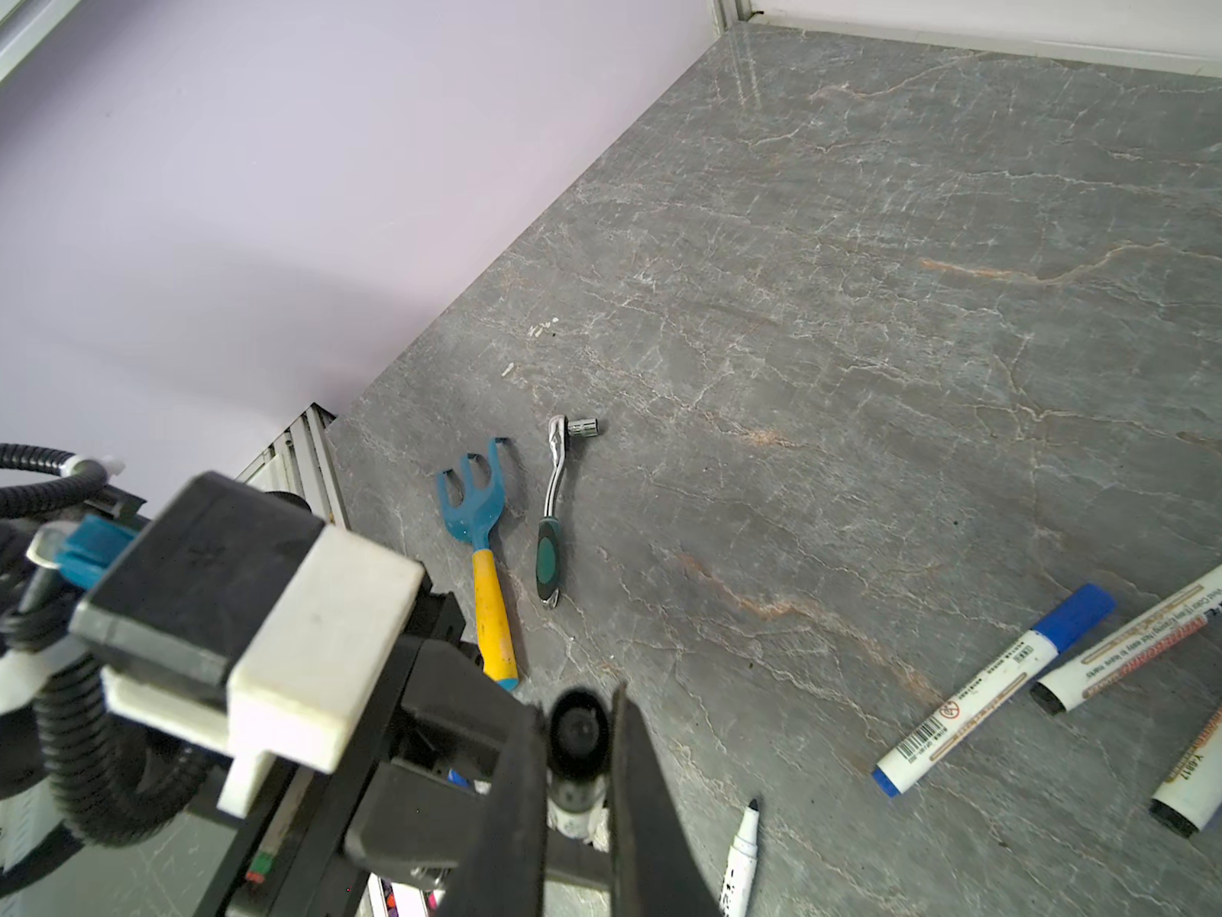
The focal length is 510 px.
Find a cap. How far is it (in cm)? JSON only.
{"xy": [1086, 606], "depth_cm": 24.5}
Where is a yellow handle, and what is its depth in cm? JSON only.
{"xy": [496, 641], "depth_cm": 37.2}
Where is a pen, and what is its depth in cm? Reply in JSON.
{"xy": [745, 845], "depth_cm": 26.3}
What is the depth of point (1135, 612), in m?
0.244
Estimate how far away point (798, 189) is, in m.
0.460
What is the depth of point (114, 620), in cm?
7.8
